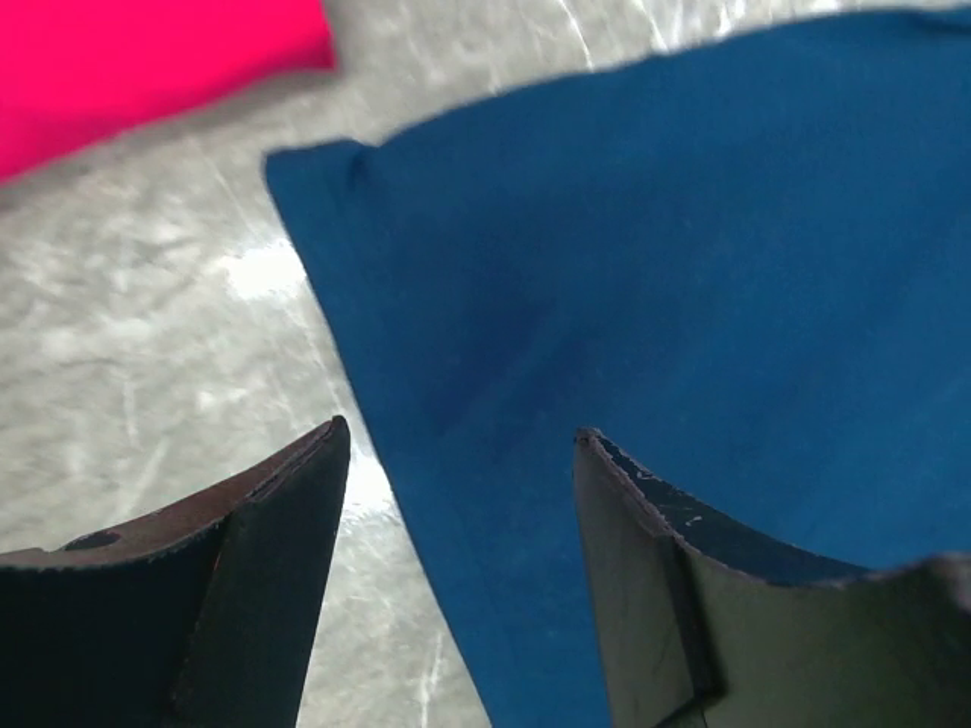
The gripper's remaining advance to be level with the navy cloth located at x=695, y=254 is 15 cm.
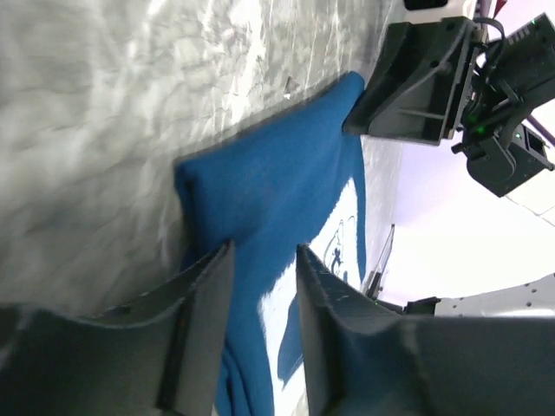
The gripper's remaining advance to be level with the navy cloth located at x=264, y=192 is 3 cm.
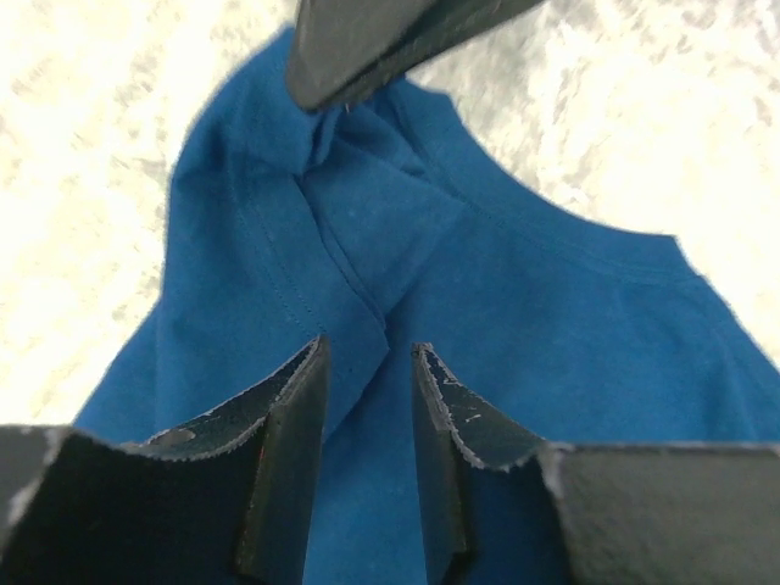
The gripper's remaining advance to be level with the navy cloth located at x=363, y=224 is 7 cm.
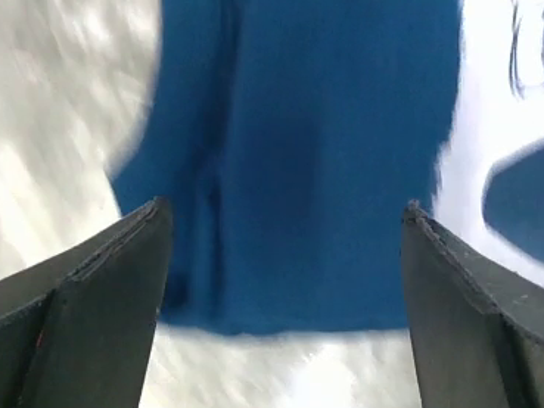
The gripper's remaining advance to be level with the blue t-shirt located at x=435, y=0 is 10 cm.
